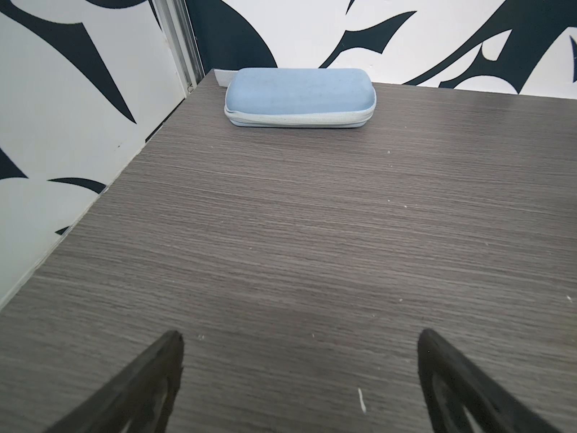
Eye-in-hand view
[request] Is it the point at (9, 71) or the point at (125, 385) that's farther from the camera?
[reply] the point at (9, 71)
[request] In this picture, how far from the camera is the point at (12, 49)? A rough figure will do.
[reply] approx. 0.21 m
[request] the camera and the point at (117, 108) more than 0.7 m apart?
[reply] no
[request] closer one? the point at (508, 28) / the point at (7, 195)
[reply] the point at (7, 195)
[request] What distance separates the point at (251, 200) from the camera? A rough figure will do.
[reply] approx. 0.22 m
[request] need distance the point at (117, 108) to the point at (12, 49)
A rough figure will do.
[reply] approx. 0.10 m
